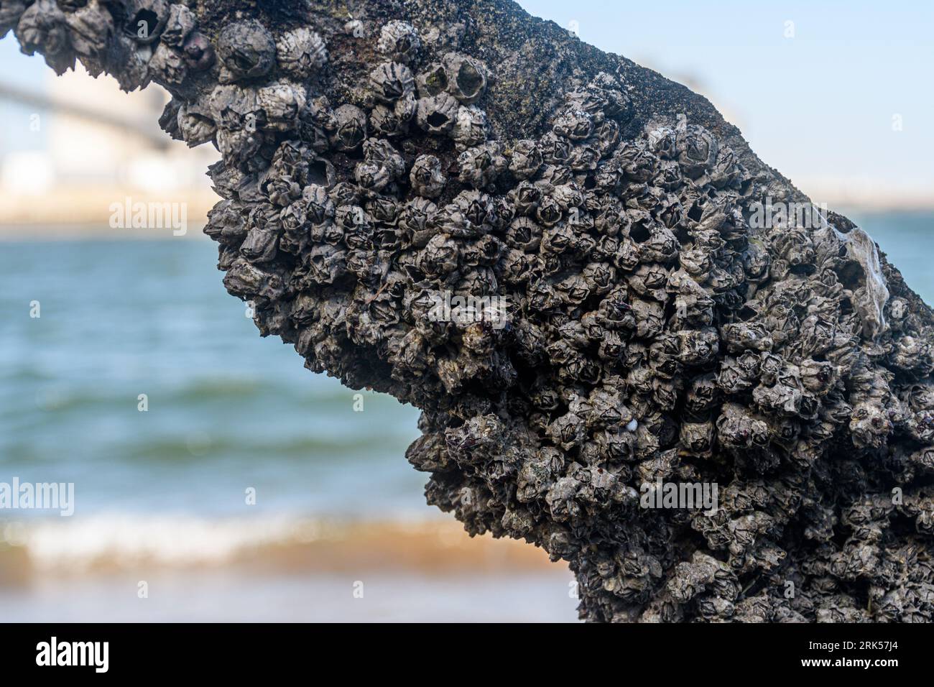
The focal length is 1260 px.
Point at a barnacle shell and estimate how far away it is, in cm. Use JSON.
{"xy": [245, 50], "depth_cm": 28.1}
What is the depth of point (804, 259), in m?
0.308
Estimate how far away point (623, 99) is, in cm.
30.7
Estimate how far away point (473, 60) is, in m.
0.298
